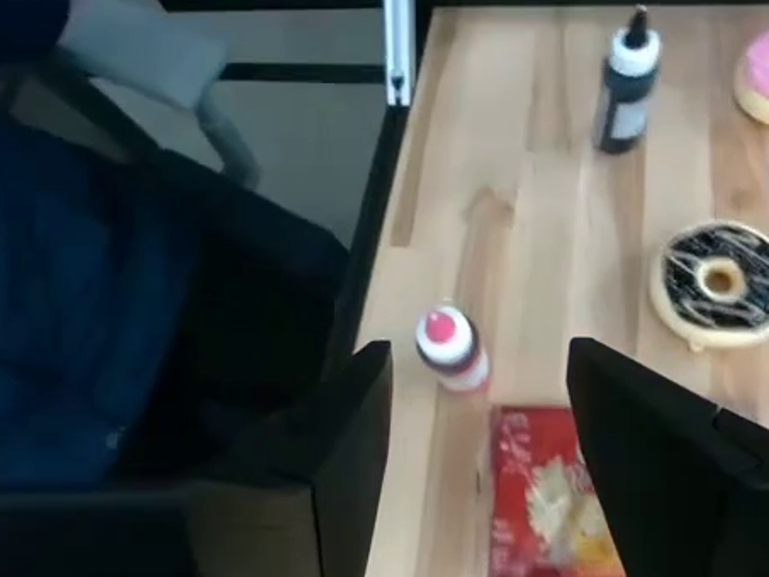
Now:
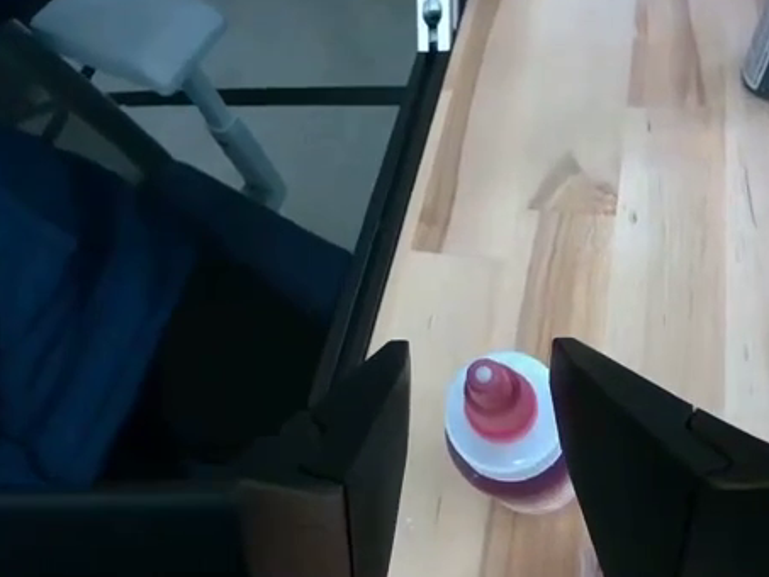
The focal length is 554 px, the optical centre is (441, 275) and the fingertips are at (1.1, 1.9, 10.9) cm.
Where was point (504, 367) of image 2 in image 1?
[445, 315]
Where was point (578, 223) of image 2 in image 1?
[490, 229]
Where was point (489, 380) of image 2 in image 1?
[438, 319]
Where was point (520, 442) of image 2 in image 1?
[453, 345]
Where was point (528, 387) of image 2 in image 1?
[458, 321]
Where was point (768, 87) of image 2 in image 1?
[604, 146]
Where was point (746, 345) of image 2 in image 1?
[579, 302]
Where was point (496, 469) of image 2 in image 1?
[443, 357]
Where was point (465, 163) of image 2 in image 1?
[422, 187]
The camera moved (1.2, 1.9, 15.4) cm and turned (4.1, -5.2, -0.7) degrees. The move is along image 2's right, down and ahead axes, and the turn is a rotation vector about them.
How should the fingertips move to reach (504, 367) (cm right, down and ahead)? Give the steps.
Match in image 1: (445, 315)
Lens distortion: small, but the parallax is too slight for a reliable depth
Depth by eye ~ 11.1 cm
Right of the camera = (x - centre x) * depth / focal length = (504 - 441) * 11.1 / 554 = 1.3 cm
Down from the camera = (y - centre y) * depth / focal length = (367 - 275) * 11.1 / 554 = 1.8 cm
From the fingertips = (right, down, depth) - fingertips = (1.3, 1.8, 11.1) - (1.1, 1.9, 10.9) = (0.2, -0.1, 0.2) cm
Is that point where the fingertips would close? yes
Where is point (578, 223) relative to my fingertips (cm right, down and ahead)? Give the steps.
Match in image 1: (490, 229)
Lens distortion: small
With the camera's turn undone = (490, 229) rotated by (-4.1, 5.2, 0.7) degrees = (541, 269)
Parallax in y = 269 - 223 = 46 px
Pixels from centre = 269 - 275 = -6 px
Depth = (focal length * move down - pixels from centre * move ahead) / parallax = (554 * 1.9 - (-6) * 15.4) / 46 = (1052.6 - (-92.4)) / 46 = 1145 / 46 = 24.9 cm
Right of the camera = (x - centre x) * depth / focal length = (578 - 441) * 24.9 / 554 = 6.2 cm
Down from the camera = (y - centre y) * depth / focal length = (223 - 275) * 24.9 / 554 = -2.3 cm
From the fingertips = (right, down, depth) - fingertips = (6.2, -2.3, 24.9) - (1.1, 1.9, 10.9) = (5.1, -4.2, 14.0) cm
Is that point where the fingertips would close? no
